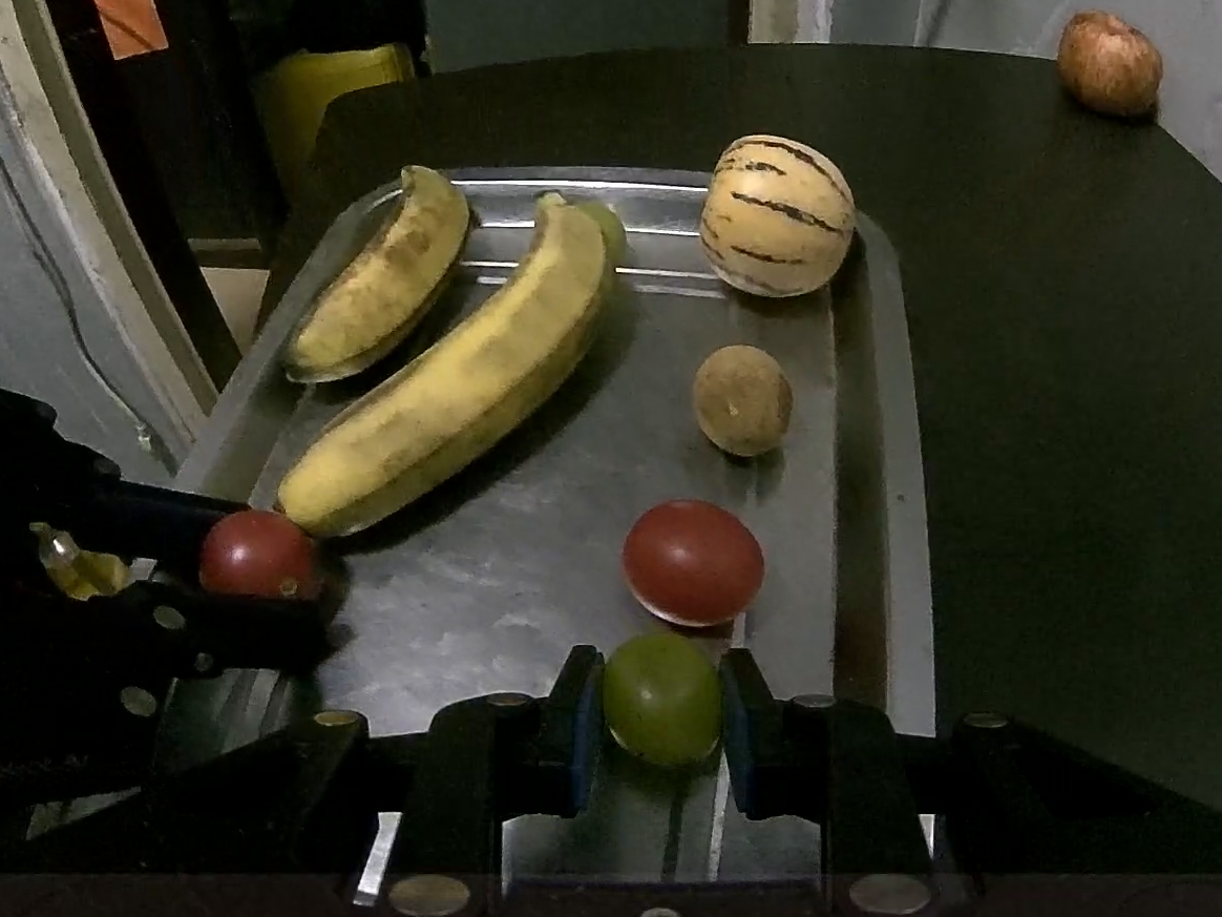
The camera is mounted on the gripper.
The apple would end up on which side, right or left, if the picture were turned through 360°?

Right.

Viewing this photo upside down, on which side of the striped melon does the apple appear: right or left?

Left.

